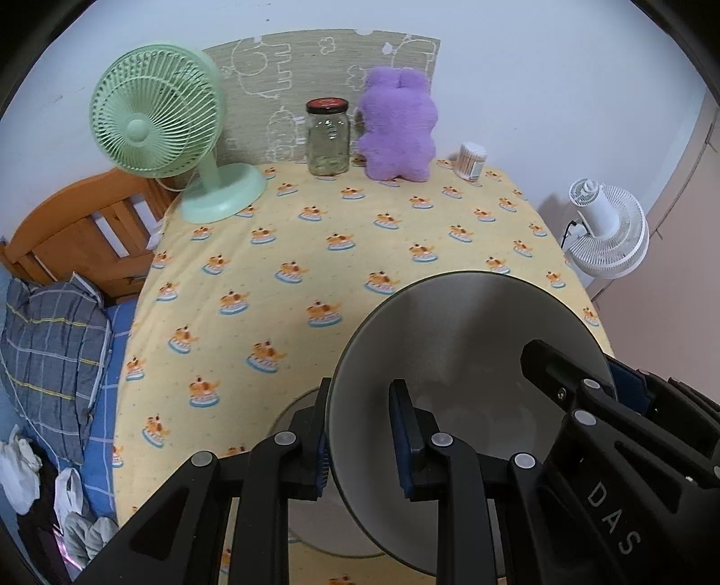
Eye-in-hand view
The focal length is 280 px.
The spot at (468,106) — depth?
=> 17 in
Identify the one closer to the camera: the spot at (364,177) or the spot at (220,236).
=> The spot at (220,236)
Looking at this photo, what's the depth of the spot at (165,204)?
=> 18 in
Is the spot at (322,542) nearer than 3.3 in to the camera or not?
=> No
